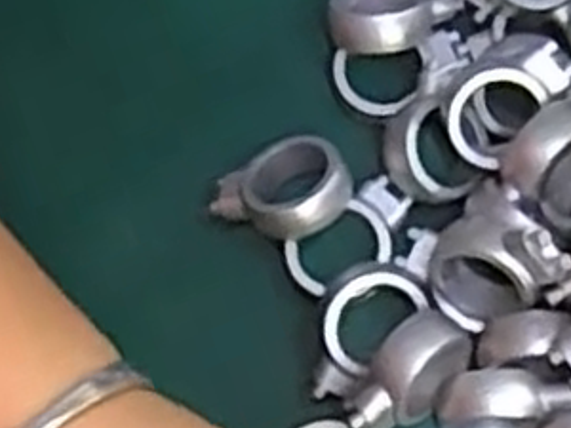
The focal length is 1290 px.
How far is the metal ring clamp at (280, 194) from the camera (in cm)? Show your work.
Endpoints: (213, 193), (352, 193)
True size ≈ 3.4 cm
Size in pixels = 352 - 213 = 139 px
Distance from the camera = focal length × true size / size in pixels = 1290 × 3.4 / 139 = 31.6 cm
